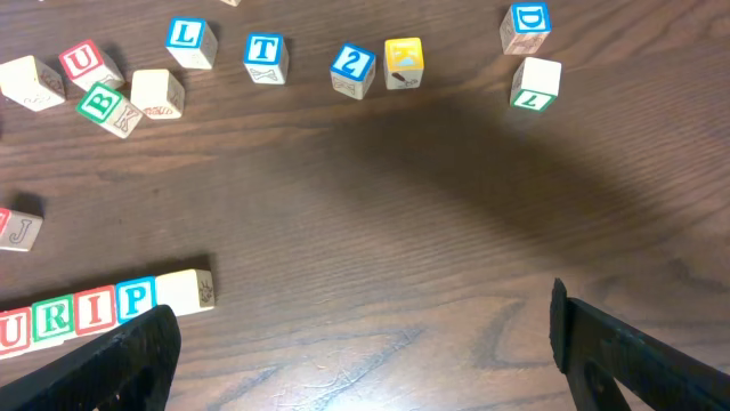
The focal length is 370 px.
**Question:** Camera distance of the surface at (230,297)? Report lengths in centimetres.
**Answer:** 29.4

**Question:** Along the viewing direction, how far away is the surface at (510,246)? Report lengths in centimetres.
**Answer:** 30.0

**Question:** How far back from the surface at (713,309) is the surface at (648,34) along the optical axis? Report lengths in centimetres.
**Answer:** 5.7

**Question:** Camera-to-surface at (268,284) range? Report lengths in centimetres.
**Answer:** 29.6

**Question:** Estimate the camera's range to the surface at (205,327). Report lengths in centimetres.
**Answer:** 28.9

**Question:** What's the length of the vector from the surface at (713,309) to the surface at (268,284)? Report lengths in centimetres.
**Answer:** 35.0

